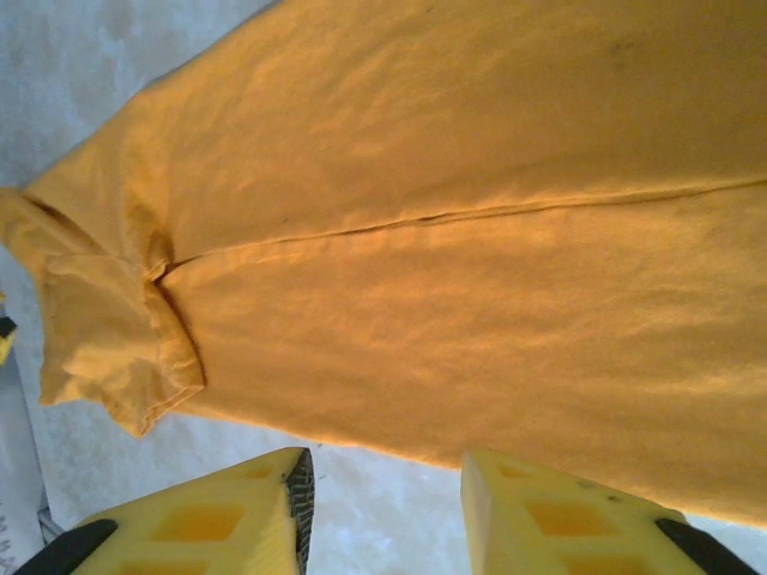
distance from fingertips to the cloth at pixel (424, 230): 12.4 cm
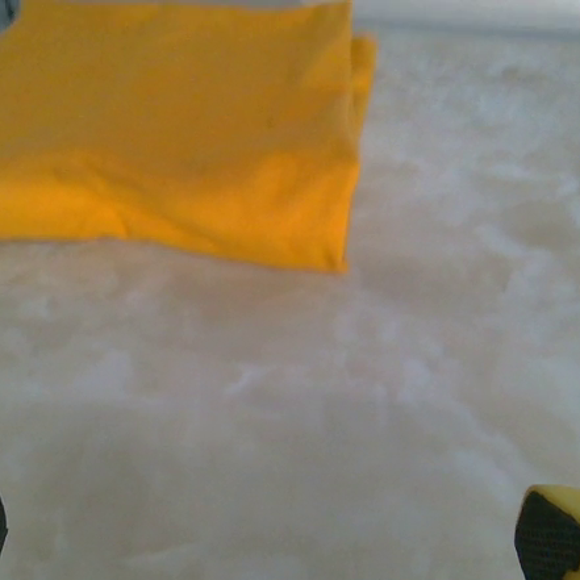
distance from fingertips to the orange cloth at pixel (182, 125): 19.6 cm
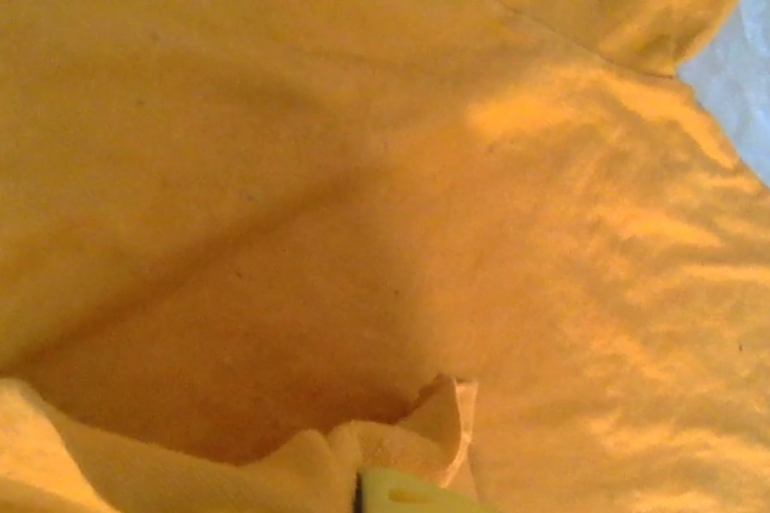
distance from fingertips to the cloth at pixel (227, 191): 11.0 cm
